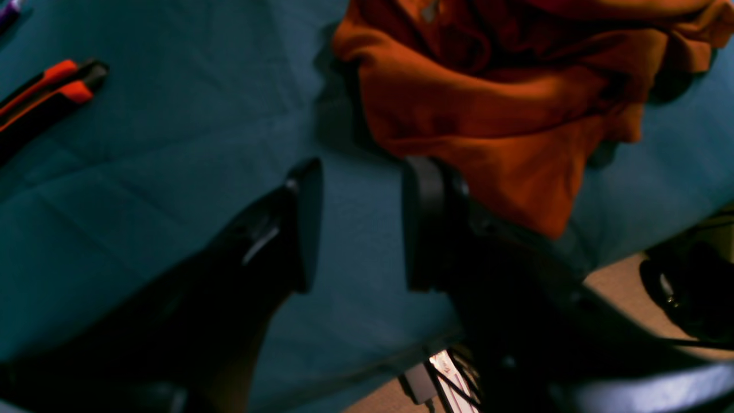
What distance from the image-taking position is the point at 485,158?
199 millimetres

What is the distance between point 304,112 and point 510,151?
0.142m

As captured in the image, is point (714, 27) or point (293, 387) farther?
point (714, 27)

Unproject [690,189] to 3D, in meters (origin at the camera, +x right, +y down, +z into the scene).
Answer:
(0.229, -0.015, 0.221)

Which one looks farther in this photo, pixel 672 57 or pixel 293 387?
pixel 672 57

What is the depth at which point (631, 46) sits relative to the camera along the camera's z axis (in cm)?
20.4

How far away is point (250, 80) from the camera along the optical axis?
22.2 centimetres

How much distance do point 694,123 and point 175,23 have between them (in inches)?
15.69

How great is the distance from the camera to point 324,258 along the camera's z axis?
199 mm

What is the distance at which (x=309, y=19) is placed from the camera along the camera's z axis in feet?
0.774

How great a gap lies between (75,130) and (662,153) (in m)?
0.414

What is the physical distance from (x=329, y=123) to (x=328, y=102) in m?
0.016

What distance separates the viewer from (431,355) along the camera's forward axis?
196 mm

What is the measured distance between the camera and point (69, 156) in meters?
0.203

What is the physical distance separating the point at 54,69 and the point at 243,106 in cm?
12.5

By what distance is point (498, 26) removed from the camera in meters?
0.217

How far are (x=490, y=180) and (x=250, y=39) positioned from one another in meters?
0.200

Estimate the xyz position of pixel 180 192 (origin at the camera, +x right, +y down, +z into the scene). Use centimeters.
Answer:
(-12.5, -1.1, 20.2)

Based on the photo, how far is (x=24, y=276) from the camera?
0.610 ft

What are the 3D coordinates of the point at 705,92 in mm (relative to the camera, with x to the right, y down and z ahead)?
(260, -92, 238)
